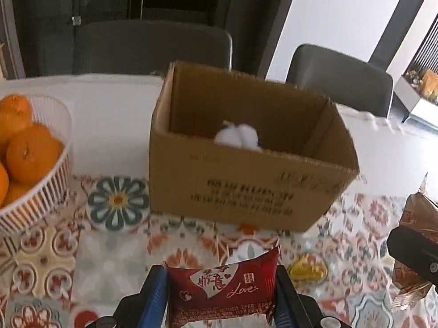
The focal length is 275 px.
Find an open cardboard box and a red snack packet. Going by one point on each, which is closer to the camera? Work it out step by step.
Open cardboard box: pixel (248, 195), depth: about 32.3 cm
Red snack packet: pixel (221, 291), depth: about 10.7 cm
Compare the depths: 10.7 < 32.3
Closer to the camera: red snack packet
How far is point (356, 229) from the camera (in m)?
0.43
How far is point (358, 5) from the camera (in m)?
1.03
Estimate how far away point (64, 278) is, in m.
0.30
